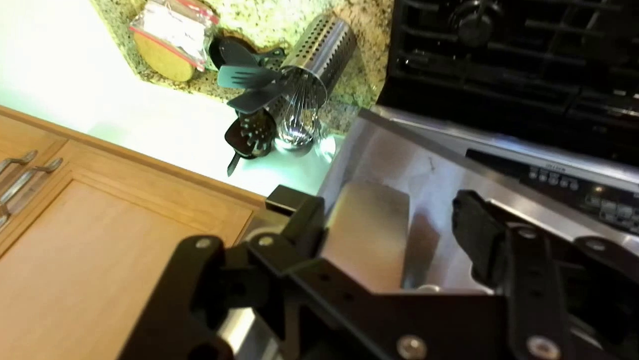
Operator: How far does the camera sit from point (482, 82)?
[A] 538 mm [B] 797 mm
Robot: [B] 797 mm
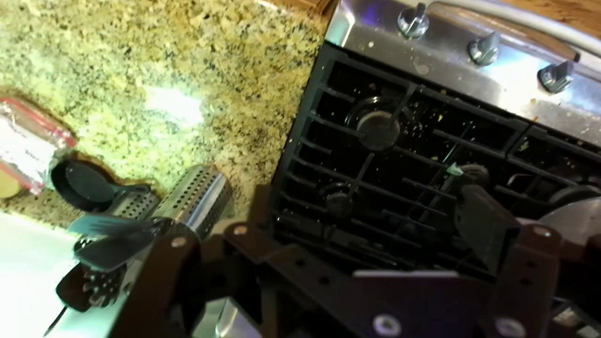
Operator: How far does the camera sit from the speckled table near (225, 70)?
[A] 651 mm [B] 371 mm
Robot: [A] 651 mm
